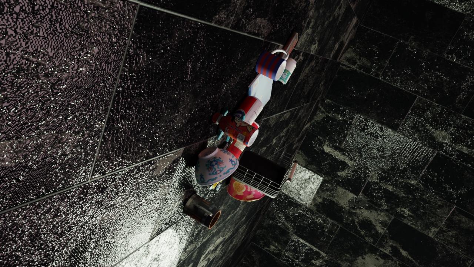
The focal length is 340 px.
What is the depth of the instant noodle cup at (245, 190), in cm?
150.3
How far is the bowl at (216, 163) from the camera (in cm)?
104.4
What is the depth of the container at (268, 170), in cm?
141.0
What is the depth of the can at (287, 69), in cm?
135.2
